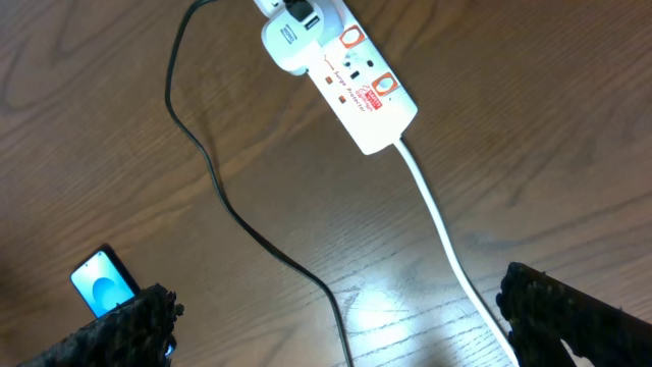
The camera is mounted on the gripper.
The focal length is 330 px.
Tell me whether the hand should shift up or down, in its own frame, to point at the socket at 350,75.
up
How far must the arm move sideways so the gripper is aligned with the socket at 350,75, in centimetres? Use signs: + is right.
2.4
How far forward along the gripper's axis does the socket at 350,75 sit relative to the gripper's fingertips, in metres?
0.251
